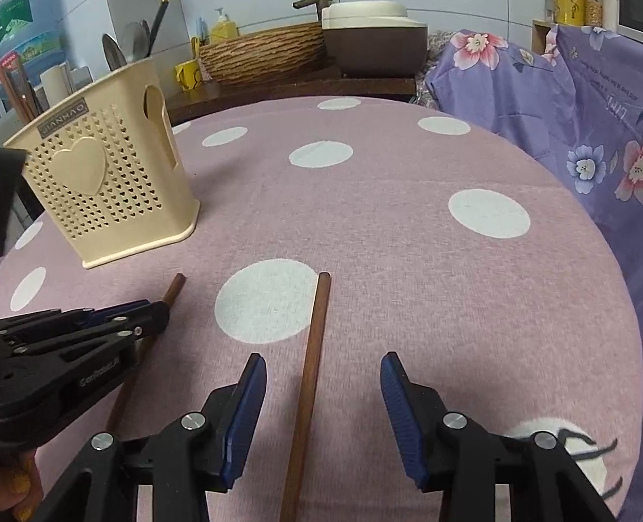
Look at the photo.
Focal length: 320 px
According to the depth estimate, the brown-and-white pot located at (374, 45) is 54.1 cm from the camera.
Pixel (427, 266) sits 19.9 cm from the camera.
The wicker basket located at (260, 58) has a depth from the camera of 64.8 cm.
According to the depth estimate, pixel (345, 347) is 16.5 cm from the camera.
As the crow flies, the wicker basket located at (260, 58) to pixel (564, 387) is 81.5 cm.
